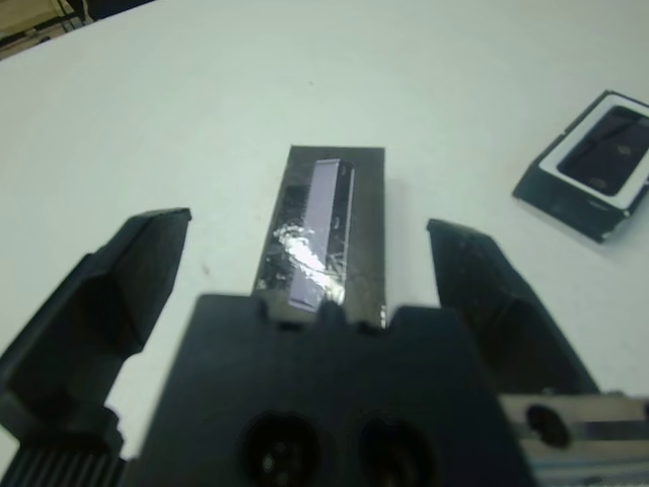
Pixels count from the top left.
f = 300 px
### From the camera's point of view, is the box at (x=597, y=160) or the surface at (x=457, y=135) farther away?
surface at (x=457, y=135)

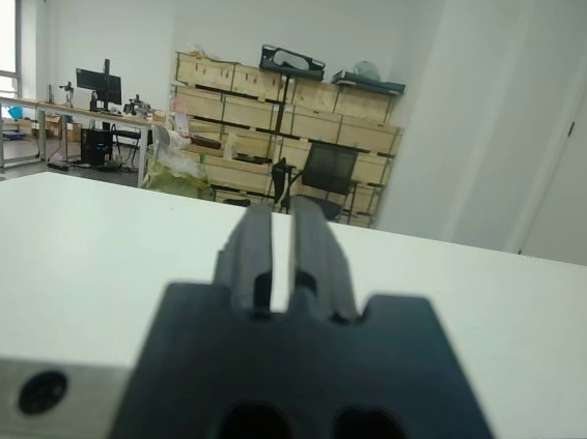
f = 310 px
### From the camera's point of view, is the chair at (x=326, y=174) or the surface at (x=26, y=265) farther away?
chair at (x=326, y=174)

